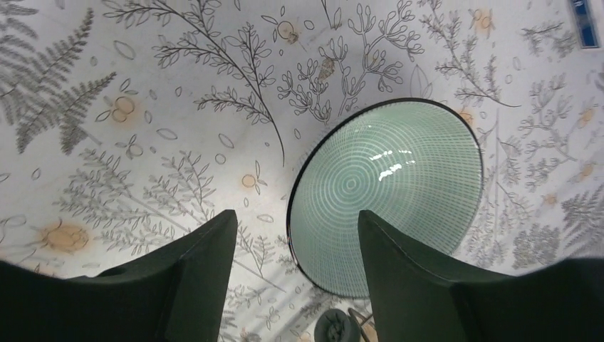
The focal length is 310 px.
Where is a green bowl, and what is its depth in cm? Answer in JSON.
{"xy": [393, 165], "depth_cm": 19.1}
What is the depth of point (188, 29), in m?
0.154
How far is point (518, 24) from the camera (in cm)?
20.9
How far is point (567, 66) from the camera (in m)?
0.234
